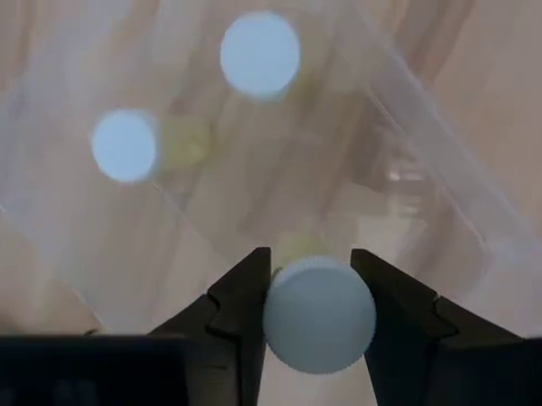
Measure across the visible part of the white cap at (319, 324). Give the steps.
True size ~ 2.8 cm
Edge pixels: (319, 256), (319, 372)
Size in the image = 372 - 256 = 116 px
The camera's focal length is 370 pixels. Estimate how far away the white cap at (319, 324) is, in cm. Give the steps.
Depth = focal length * true size / size in the image = 370 * 2.8 / 116 = 8.9 cm
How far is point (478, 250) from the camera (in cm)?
18.6
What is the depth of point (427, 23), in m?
0.17
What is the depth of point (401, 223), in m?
0.19
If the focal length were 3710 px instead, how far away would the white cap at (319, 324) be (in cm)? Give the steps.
Depth = focal length * true size / size in the image = 3710 * 2.8 / 116 = 89.6 cm
